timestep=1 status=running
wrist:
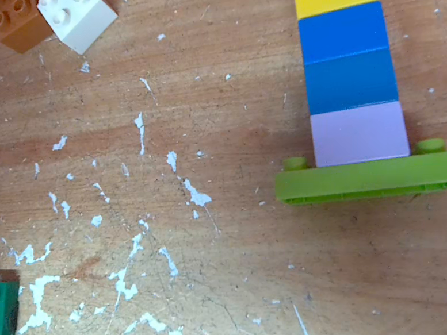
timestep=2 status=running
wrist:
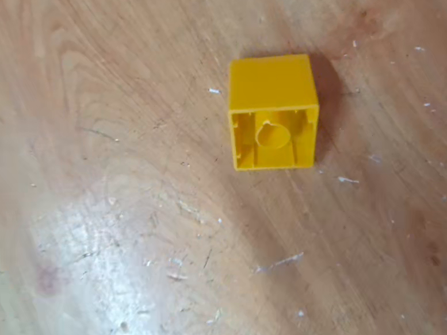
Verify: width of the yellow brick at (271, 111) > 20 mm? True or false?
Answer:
True.
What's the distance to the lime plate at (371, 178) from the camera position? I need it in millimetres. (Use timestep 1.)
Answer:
138 mm.
